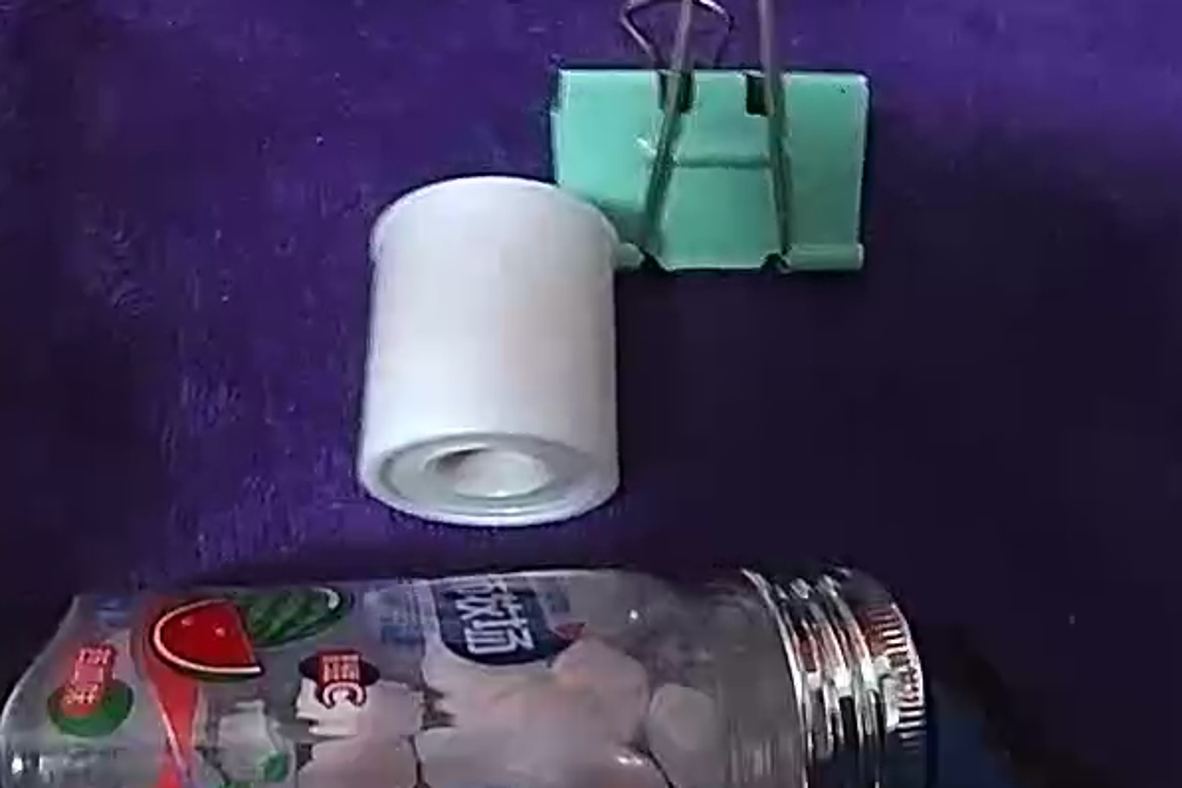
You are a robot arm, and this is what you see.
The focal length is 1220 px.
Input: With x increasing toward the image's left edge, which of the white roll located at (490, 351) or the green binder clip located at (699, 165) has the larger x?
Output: the white roll
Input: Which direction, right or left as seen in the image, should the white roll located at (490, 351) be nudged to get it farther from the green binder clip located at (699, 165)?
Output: left
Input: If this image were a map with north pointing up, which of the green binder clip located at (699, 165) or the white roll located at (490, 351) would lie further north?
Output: the green binder clip
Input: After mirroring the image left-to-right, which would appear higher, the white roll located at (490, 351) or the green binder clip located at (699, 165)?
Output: the green binder clip
